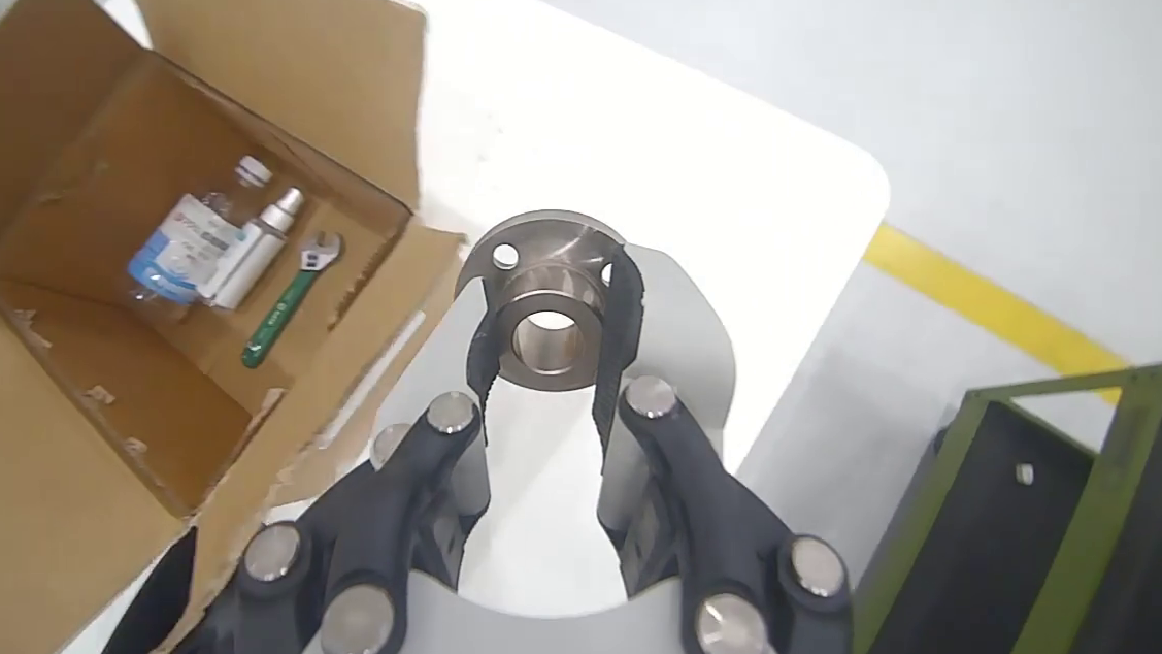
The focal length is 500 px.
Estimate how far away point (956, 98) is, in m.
1.103
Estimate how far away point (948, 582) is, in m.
0.744
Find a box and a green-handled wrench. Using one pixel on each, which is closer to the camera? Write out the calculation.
Box: pixel (76, 431), depth ≈ 30.5 cm
Green-handled wrench: pixel (320, 250), depth ≈ 48.8 cm
Compare the depths: 30.5 < 48.8
Closer to the camera: box
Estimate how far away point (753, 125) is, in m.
0.473
